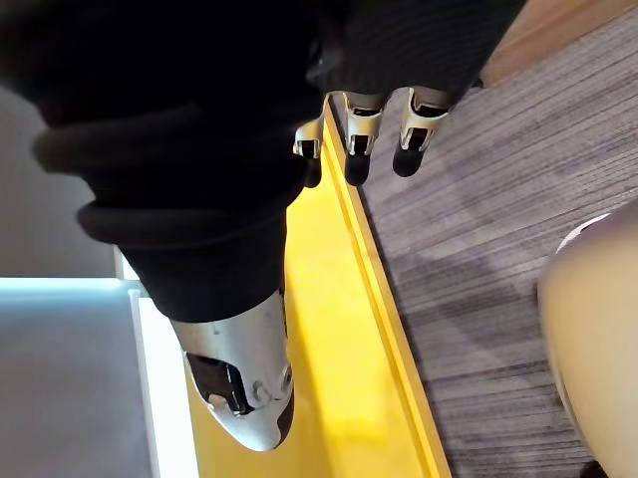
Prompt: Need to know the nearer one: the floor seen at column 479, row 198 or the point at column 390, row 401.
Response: the point at column 390, row 401

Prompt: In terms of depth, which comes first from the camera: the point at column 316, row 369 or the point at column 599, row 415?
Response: the point at column 599, row 415

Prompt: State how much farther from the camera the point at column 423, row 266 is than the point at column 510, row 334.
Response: about 3.5 in

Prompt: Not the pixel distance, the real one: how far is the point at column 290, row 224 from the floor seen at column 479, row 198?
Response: about 13.9 in

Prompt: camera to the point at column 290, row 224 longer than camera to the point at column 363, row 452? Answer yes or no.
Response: yes

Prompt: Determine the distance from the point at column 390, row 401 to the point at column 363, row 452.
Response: about 3.2 in

